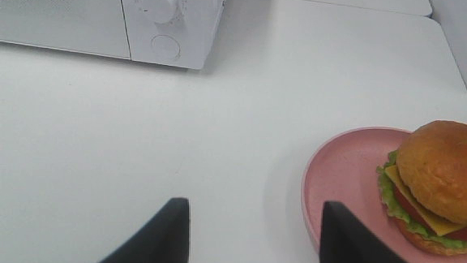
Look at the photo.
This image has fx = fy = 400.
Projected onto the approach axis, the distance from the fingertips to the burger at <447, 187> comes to 18.9 cm.
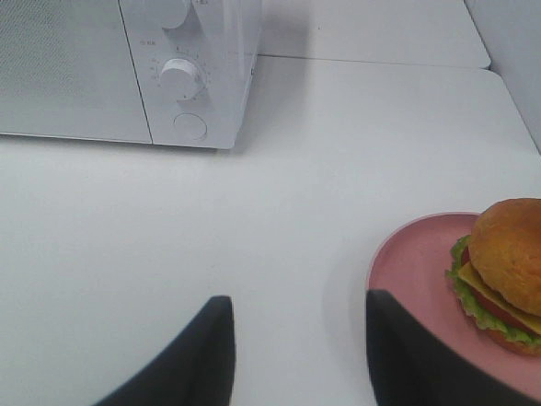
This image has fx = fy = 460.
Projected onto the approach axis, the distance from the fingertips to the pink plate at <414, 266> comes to 27.9 cm.
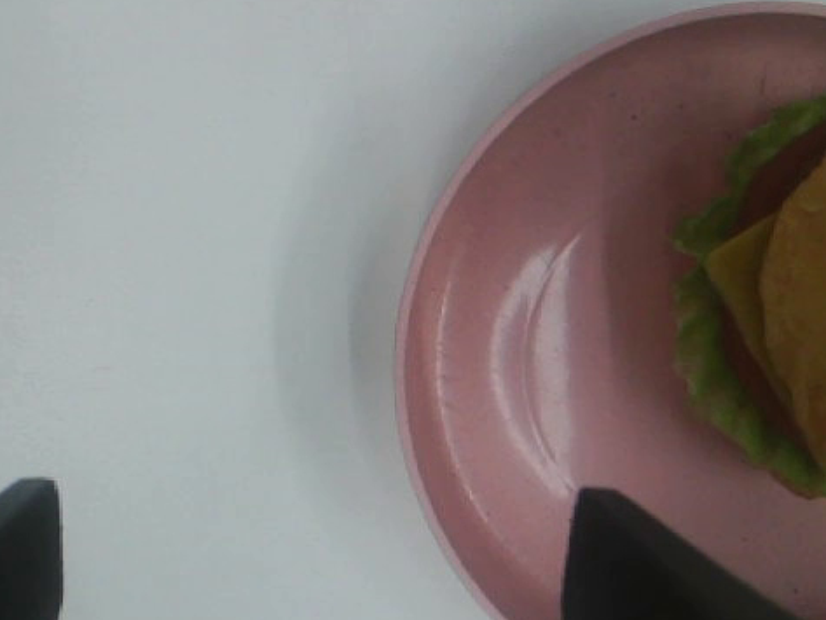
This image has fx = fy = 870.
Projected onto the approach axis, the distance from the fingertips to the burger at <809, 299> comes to 7.7 cm.
